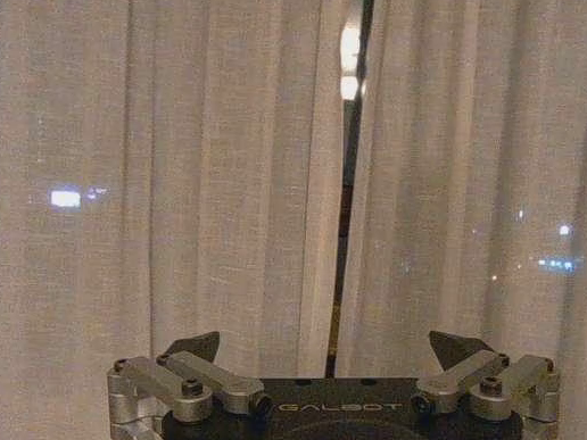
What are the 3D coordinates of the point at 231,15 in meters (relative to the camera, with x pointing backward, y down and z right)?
(-0.709, -0.318, -0.096)

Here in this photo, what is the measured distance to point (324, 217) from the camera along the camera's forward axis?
2.340ft

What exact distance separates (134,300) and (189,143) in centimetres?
26.7

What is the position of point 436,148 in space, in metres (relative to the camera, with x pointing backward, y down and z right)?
(-0.721, -0.115, 0.230)

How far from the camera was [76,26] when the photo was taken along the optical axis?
0.697m

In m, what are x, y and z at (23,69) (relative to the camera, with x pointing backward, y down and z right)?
(-0.687, -0.226, -0.406)

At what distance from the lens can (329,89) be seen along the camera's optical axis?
70.8 cm

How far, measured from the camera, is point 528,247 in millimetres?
719

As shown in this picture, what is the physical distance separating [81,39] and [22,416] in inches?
23.98

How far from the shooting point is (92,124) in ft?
2.311

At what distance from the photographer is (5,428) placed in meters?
0.719

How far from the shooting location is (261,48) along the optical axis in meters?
0.709

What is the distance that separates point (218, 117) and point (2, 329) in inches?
18.85

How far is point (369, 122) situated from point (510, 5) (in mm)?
295

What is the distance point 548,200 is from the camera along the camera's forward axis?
71.9 cm

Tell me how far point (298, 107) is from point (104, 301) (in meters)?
0.439

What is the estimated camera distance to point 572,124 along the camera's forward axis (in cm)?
71.7

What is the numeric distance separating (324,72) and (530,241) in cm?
43.0
